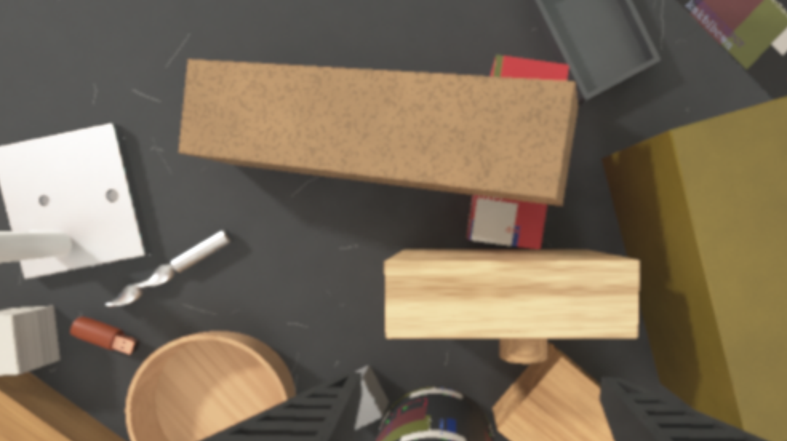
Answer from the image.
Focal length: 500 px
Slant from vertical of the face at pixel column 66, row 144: 90°
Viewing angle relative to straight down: 6°
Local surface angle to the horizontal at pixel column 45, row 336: 90°
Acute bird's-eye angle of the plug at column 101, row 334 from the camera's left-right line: 20°
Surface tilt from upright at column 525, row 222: 90°
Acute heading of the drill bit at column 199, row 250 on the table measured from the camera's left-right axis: 30°
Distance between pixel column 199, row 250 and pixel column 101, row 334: 3 inches
